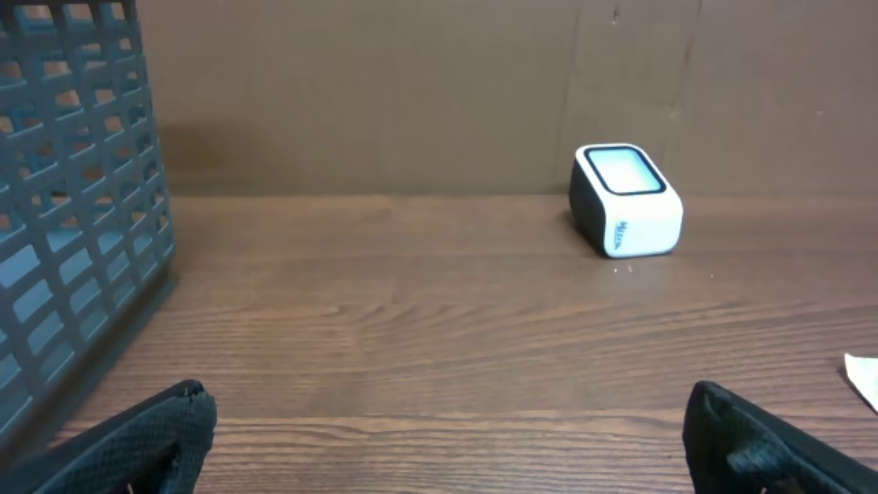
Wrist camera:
[INFO] depth to the white barcode scanner: 45.7 centimeters.
[INFO] the white barcode scanner width, estimated: 11.9 centimeters.
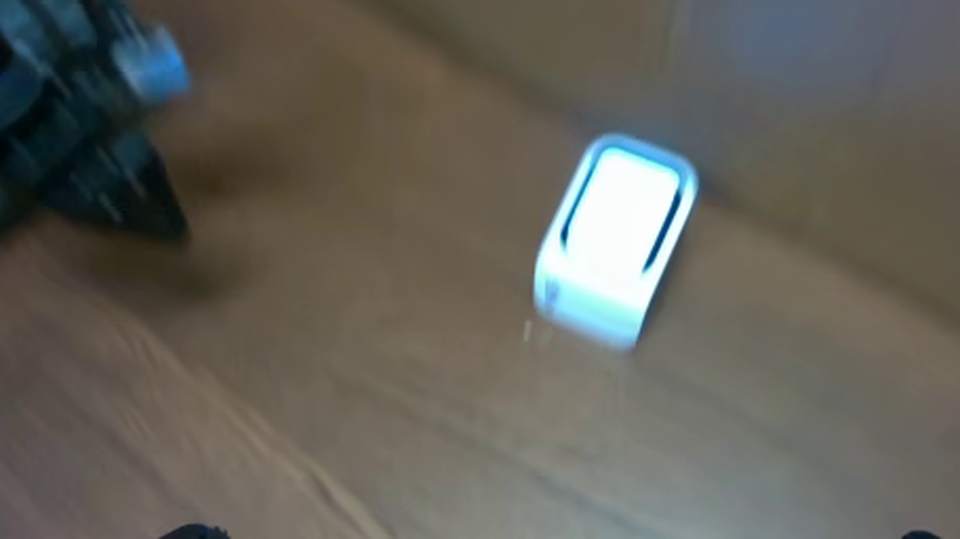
[INFO] depth to the white barcode scanner at (613, 234): 49.9 centimeters.
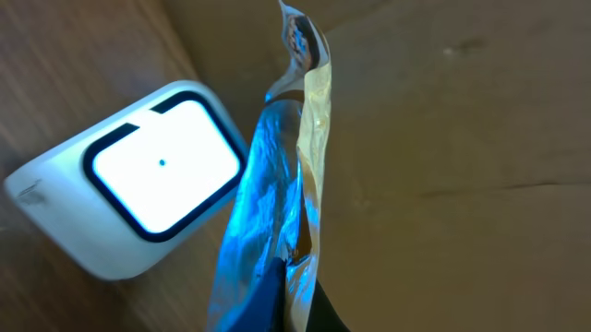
[INFO] depth to the white barcode scanner: 17.7 centimeters.
